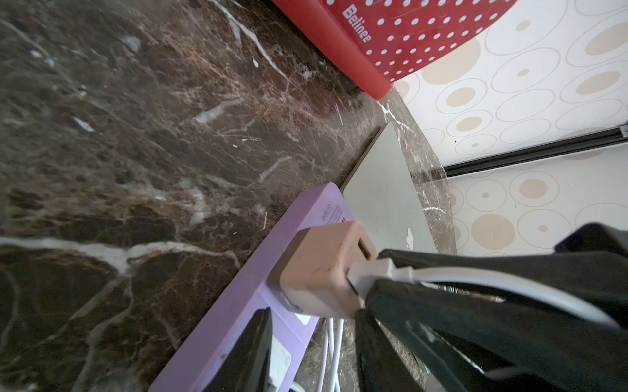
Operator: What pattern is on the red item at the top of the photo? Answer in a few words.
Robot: White polka dots
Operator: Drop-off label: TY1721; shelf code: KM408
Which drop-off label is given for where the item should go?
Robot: The drop-off label is TY1721.
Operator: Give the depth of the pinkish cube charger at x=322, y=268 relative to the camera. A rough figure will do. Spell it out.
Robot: nine centimetres
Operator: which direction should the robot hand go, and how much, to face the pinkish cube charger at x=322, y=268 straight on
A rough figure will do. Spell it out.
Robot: right by zero centimetres / up by two centimetres
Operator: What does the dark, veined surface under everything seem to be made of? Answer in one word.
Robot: Marble
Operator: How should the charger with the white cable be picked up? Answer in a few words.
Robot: Grip its body, not the cable
